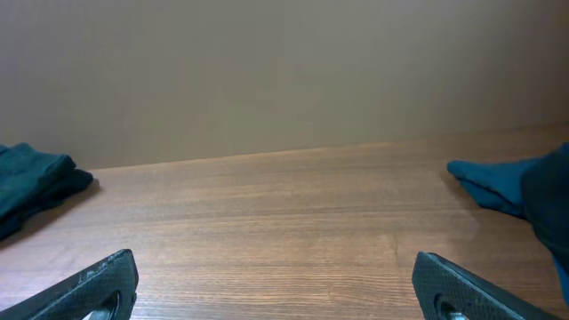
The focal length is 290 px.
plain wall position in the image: (284,72)
